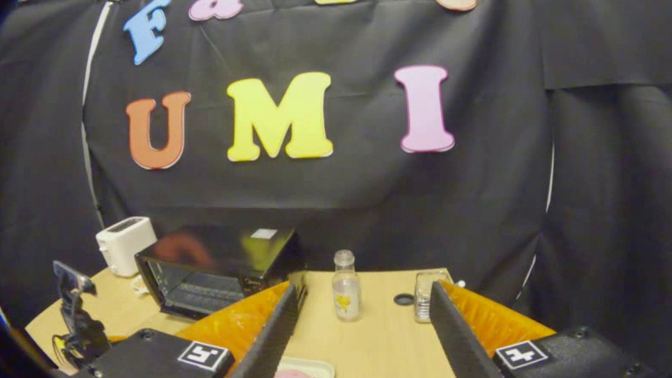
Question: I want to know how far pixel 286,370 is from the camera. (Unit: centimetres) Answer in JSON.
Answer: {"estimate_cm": 40.1}

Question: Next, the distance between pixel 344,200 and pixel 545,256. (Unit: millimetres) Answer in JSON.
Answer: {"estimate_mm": 733}

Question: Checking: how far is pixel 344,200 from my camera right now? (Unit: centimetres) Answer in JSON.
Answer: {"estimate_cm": 86.1}

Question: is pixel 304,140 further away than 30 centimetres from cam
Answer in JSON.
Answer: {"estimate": true}

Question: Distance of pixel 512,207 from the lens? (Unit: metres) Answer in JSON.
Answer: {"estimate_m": 0.787}

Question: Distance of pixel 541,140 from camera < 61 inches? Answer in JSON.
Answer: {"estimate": true}

